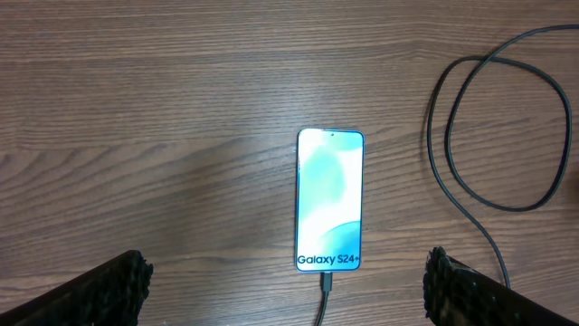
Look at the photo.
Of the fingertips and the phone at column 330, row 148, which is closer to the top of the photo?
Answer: The phone at column 330, row 148.
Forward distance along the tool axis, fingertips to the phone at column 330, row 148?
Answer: Approximately 0.232 m.
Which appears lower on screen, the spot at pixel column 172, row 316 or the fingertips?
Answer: The spot at pixel column 172, row 316.
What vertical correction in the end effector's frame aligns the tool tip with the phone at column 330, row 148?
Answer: 0.058 m down.
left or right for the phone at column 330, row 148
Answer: Right.
